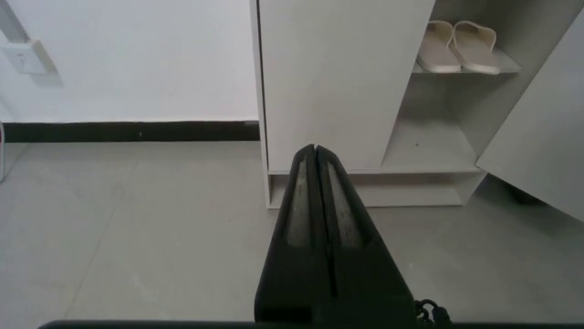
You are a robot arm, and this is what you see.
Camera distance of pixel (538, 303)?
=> Roughly 58.4 cm.
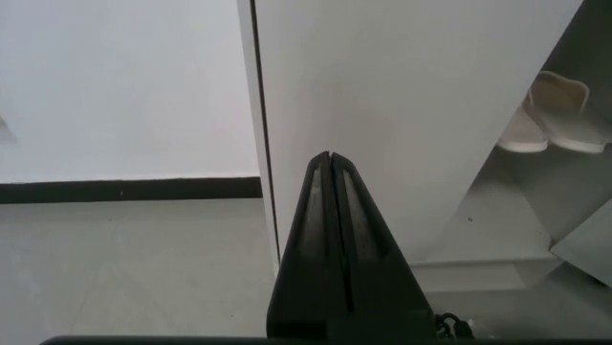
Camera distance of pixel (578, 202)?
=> Roughly 47.0 cm.
